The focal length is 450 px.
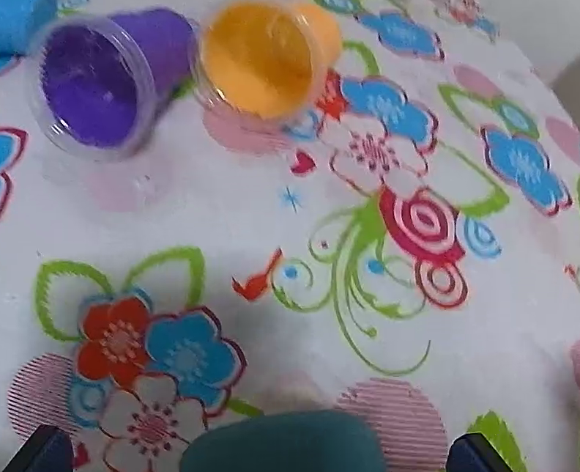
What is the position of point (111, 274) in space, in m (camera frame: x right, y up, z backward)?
(-0.078, -0.016, -0.186)

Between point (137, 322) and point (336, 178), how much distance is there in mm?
131

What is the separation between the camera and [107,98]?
236 mm

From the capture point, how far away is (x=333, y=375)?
0.588ft

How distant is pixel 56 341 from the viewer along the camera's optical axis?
0.533 ft

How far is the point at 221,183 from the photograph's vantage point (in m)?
0.227

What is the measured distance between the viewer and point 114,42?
17.6cm

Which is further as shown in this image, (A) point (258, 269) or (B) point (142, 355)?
(A) point (258, 269)

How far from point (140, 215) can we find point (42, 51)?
0.341 ft

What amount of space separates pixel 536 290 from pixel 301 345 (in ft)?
0.486

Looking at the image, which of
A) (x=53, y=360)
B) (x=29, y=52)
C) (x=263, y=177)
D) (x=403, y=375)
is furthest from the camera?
(x=29, y=52)

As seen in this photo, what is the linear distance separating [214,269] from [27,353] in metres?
0.090

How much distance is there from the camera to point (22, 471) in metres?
0.074

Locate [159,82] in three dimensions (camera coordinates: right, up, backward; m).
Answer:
(-0.063, 0.078, -0.210)

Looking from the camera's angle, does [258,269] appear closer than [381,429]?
No

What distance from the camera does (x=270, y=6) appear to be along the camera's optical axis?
21.3 centimetres

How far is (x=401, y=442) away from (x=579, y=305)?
0.157 meters

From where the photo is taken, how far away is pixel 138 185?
0.713ft

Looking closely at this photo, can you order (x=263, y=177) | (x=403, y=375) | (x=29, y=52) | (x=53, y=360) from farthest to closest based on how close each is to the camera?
(x=29, y=52), (x=263, y=177), (x=403, y=375), (x=53, y=360)

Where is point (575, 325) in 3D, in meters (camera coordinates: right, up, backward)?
(0.171, -0.046, -0.225)

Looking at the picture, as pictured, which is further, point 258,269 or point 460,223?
point 460,223

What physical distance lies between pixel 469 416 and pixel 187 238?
0.502ft

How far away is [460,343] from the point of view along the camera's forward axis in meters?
0.201
